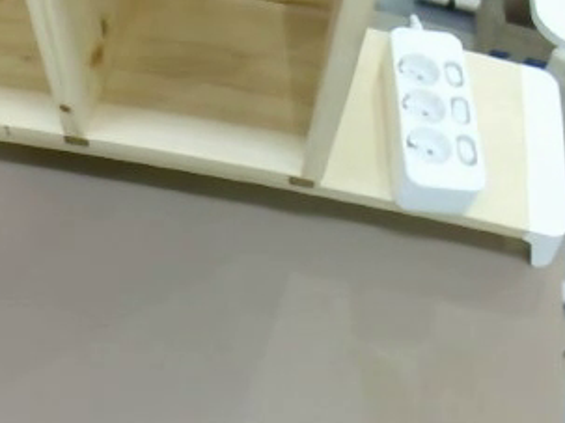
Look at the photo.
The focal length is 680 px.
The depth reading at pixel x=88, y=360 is 0.519 m.
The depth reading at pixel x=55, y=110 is 0.553 m.
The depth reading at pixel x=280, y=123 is 0.564 m.
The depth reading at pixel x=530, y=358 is 0.559 m.
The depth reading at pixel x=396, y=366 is 0.543 m.
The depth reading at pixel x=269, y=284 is 0.568 m.
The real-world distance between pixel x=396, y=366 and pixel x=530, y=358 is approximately 0.126 m.
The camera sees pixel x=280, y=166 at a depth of 0.544 m.
